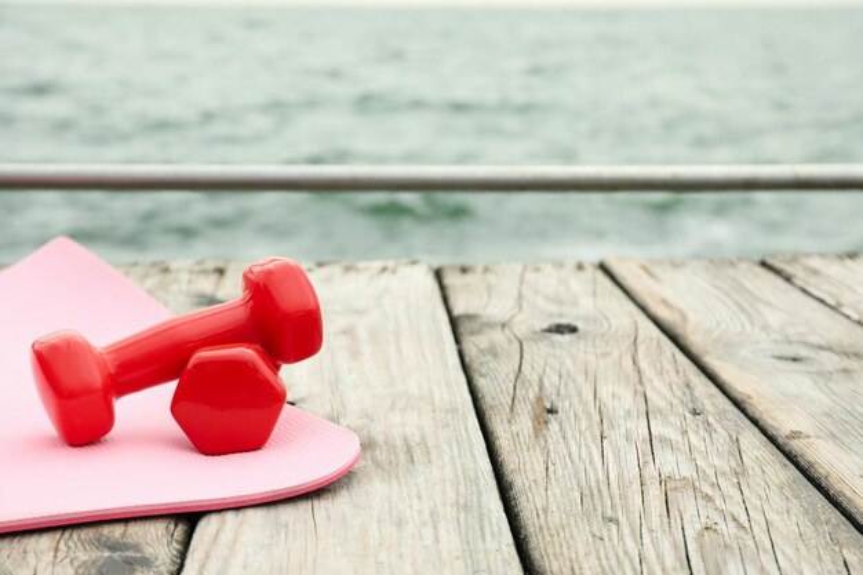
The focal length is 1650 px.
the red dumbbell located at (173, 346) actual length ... 0.163 m
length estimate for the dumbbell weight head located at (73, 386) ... 0.062 m
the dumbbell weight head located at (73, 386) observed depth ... 0.891 m
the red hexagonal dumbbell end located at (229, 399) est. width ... 0.062 m
